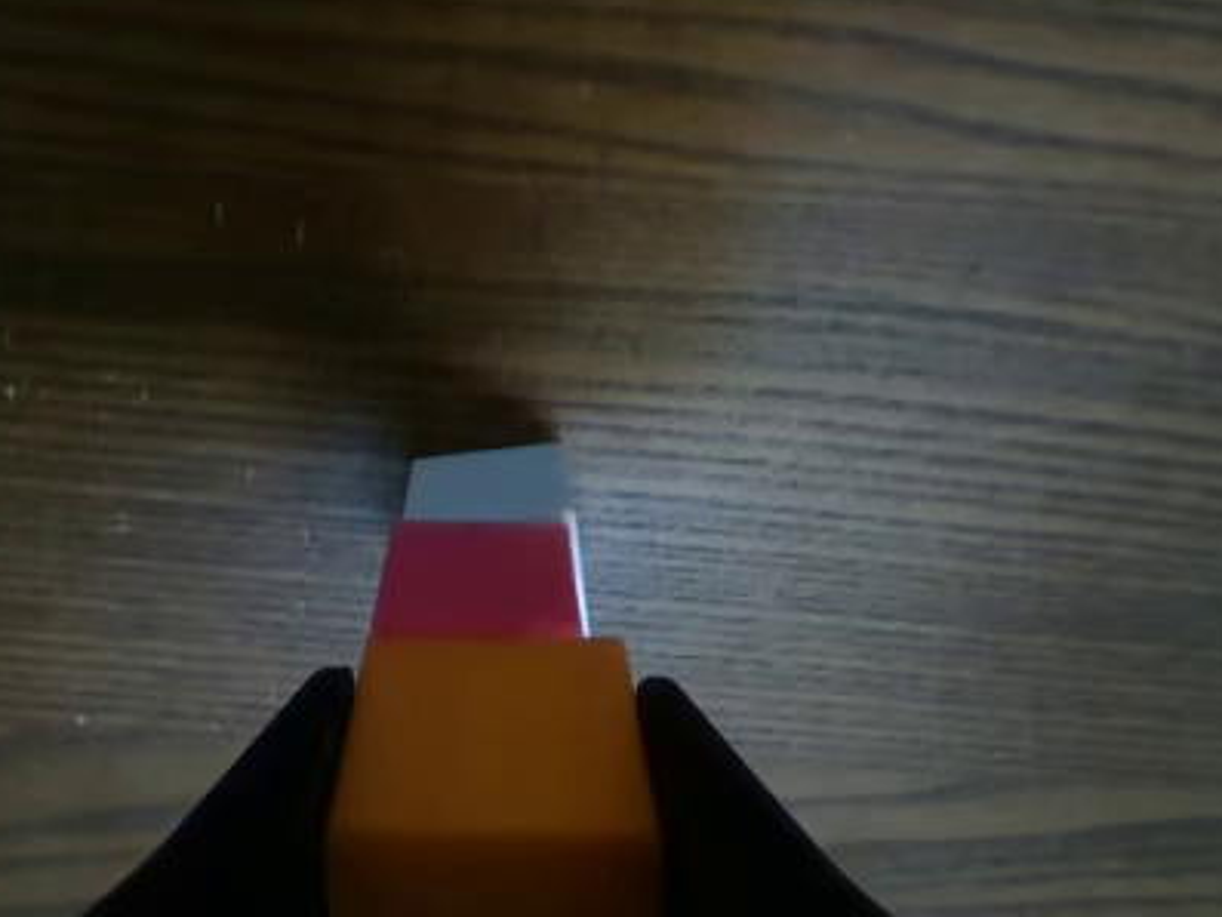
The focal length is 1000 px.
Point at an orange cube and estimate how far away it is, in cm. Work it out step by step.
Position in the image: (490, 807)
Endpoints: (340, 778), (644, 778)
Apparent size = 644 - 340 = 304 px
Real size ~ 2.4 cm
Distance from the camera = focal length * real size / apparent size = 1000 * 2.4 / 304 = 7.9 cm
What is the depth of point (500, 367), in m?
0.165
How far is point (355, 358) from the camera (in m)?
0.164
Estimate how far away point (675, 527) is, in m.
0.173
